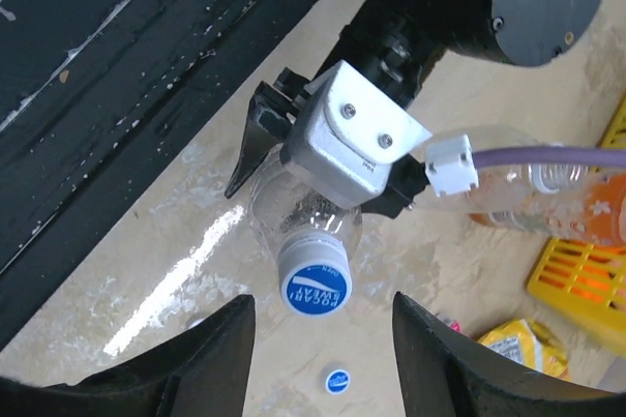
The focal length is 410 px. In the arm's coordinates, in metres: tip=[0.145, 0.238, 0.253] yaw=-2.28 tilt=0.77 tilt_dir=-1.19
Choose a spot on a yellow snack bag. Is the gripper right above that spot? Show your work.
Yellow snack bag: pixel (523, 340)
Where the gripper would land: (306, 292)
Offset right in the picture ~ 0.360 m
Offset up in the picture ~ -0.164 m
Picture right, in the arm's axes = (cos(yaw), sin(yaw)) = (cos(-2.28), sin(-2.28)) = (-0.651, -0.759)
Picture up, in the arm's axes = (-sin(yaw), cos(yaw)) = (0.759, -0.651)
Move = offset right * picture right + offset up * picture up = 0.360 * (-0.651, -0.759) + (-0.164) * (0.759, -0.651) = (-0.359, -0.166) m
Goal = tip + move = (0.145, 0.238) + (-0.359, -0.166) = (-0.214, 0.072) m
Distance to move = sqrt((-0.359)**2 + (-0.166)**2) = 0.396 m
Lined up (within 0.02 m)? 0.396 >= 0.02, so no
